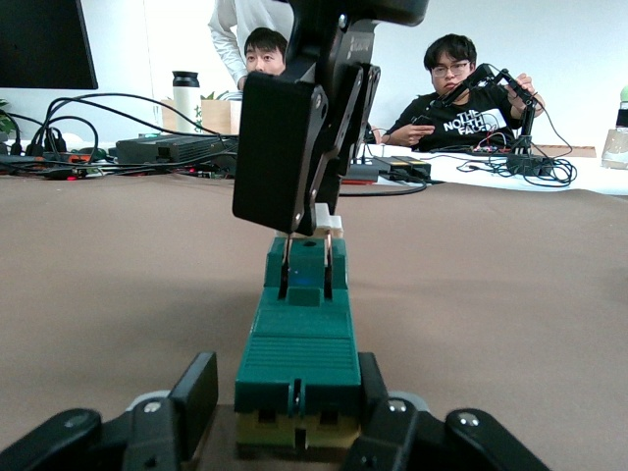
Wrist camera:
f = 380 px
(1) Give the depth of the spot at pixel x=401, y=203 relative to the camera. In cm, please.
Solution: 51.6
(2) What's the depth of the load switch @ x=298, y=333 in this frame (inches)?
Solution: 6.1
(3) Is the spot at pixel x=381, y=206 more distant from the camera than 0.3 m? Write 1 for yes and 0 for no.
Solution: 1
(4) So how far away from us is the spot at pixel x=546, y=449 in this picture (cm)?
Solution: 13.9
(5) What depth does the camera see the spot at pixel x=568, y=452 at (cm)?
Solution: 13.8
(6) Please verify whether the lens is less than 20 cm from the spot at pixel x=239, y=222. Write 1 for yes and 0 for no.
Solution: 0
